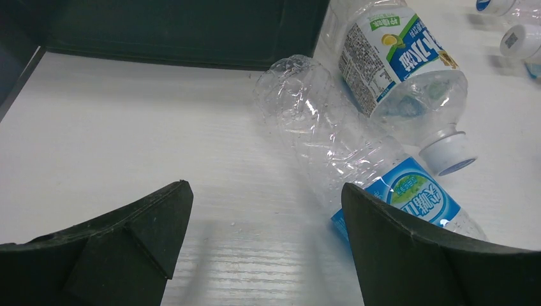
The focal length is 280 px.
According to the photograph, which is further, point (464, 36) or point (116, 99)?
point (464, 36)

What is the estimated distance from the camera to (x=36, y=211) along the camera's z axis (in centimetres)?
19.0

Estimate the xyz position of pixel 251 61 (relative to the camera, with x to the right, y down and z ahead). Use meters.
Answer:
(-0.021, -0.086, 0.252)

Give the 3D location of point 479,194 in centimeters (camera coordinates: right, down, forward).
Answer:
(16.3, 3.0, 21.8)

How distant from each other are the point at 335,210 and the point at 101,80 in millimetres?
234

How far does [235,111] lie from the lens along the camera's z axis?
24.3 centimetres

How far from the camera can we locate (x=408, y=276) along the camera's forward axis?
0.241ft

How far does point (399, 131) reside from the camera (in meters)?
0.208

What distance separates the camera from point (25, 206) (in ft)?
0.629

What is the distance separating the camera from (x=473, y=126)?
251 mm

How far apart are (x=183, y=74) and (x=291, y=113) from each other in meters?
0.131

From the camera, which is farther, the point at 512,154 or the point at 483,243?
the point at 512,154

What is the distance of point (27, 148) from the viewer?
0.213 m

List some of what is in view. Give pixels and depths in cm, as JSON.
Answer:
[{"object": "blue label", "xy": [416, 192], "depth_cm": 14.9}]

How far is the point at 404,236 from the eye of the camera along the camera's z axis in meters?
0.077

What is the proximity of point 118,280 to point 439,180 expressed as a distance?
228 millimetres

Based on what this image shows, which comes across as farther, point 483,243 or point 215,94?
point 215,94

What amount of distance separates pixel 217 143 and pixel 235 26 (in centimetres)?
9.4
